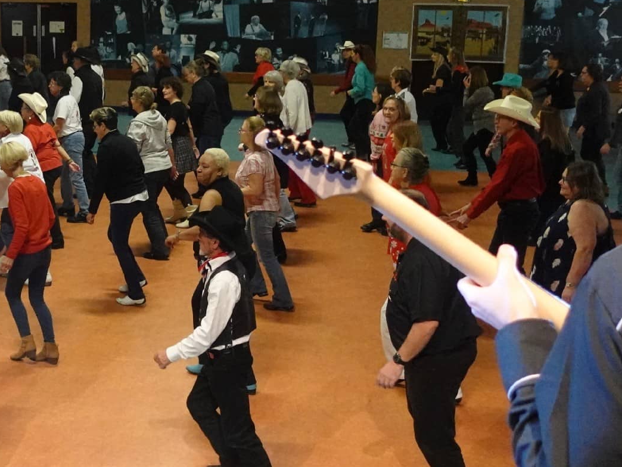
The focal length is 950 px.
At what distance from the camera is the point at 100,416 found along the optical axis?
558 centimetres

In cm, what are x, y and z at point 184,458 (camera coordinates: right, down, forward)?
(-69, 123, 518)

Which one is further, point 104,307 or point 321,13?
point 321,13

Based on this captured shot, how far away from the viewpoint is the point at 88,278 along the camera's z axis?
8.24 meters

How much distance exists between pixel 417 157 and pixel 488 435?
1.97 m

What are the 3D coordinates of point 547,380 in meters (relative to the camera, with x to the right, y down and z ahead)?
(0.33, 0.21, 1.37)

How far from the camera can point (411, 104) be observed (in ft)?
33.9

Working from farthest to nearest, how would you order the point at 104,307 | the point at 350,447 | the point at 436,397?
1. the point at 104,307
2. the point at 350,447
3. the point at 436,397

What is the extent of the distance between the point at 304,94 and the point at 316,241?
1.84m

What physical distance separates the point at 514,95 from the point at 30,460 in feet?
16.6

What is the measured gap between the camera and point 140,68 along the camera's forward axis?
1158 centimetres

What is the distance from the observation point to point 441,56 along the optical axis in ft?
47.3

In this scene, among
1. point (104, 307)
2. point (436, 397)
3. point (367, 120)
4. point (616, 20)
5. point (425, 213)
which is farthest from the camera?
point (616, 20)

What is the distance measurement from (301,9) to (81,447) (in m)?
14.9

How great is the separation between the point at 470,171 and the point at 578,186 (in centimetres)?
681

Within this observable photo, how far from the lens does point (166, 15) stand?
19.2 meters

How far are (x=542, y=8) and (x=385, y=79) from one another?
3.26 m

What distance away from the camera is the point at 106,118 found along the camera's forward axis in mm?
8209

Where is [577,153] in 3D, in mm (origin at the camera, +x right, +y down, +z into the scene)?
(4150, -1256, 15151)

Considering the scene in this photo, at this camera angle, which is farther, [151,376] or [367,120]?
[367,120]

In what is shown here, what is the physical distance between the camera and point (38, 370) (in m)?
6.26

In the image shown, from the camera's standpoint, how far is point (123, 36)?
19.3 metres

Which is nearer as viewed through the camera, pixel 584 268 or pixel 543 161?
pixel 584 268
